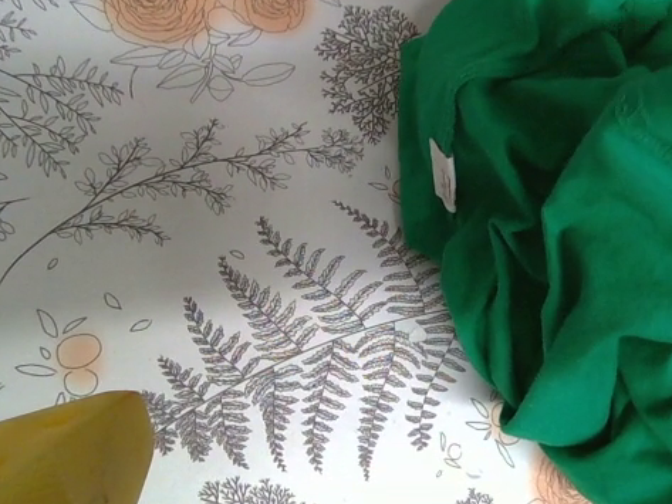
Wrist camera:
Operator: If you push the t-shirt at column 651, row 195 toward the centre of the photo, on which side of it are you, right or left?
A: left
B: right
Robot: B
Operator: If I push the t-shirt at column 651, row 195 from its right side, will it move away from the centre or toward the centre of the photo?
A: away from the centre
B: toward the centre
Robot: B
